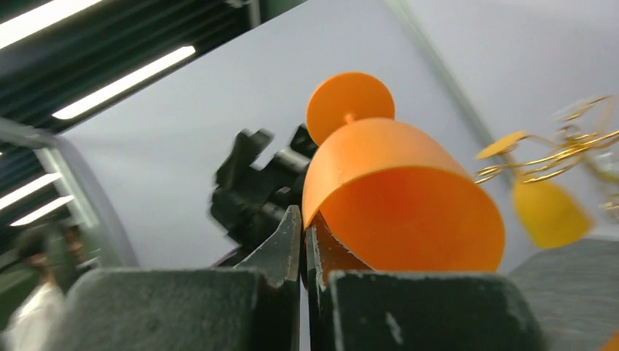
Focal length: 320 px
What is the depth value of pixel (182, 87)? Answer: about 85.8 centimeters
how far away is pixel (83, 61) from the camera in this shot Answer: about 213.3 centimeters
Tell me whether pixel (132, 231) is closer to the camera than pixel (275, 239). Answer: no
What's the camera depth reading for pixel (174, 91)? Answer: about 85.5 centimeters
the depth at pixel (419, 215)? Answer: about 15.9 centimeters
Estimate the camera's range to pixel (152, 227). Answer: about 81.9 centimeters
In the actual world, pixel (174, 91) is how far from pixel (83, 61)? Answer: about 181.8 centimeters
